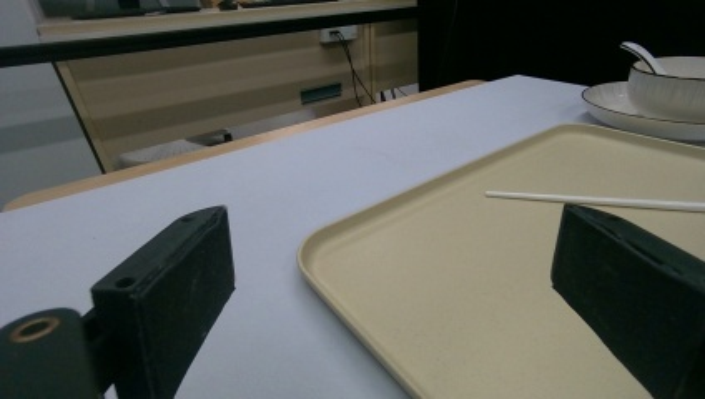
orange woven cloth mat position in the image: no orange woven cloth mat in this image
